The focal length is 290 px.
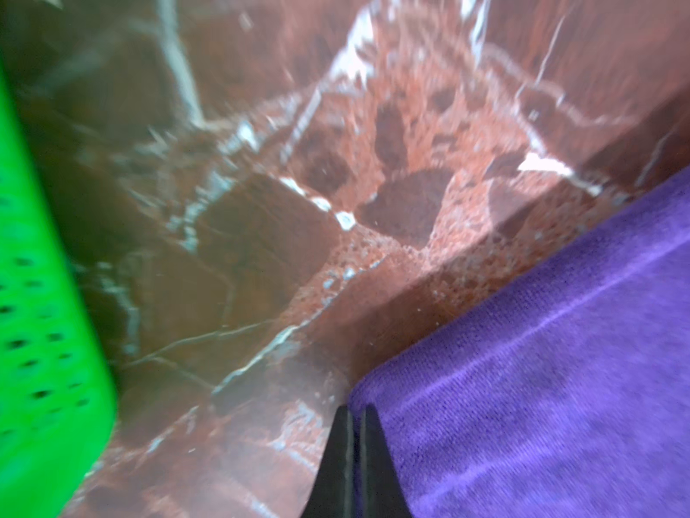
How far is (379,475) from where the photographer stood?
0.07m

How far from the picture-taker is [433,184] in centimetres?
9.3

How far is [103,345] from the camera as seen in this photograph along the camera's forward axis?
0.382 ft

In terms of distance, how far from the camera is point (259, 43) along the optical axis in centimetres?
8.9

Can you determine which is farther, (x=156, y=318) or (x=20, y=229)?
(x=156, y=318)

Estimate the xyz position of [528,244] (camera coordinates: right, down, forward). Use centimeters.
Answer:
(6.1, -0.5, 9.4)

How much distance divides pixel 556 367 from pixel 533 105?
0.269ft

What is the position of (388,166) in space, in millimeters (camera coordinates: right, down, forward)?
(14, -28, 93)

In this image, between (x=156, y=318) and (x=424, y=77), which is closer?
(x=424, y=77)

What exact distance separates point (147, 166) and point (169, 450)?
105 millimetres

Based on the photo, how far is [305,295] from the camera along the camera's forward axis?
0.10 meters

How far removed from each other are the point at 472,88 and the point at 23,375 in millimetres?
143

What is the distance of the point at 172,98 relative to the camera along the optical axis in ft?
0.31

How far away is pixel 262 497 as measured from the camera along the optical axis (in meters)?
0.12

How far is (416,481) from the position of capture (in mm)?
109

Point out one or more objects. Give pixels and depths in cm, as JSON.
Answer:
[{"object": "cloth", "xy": [597, 358], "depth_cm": 9.7}]

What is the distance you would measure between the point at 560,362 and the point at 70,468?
15.9 centimetres
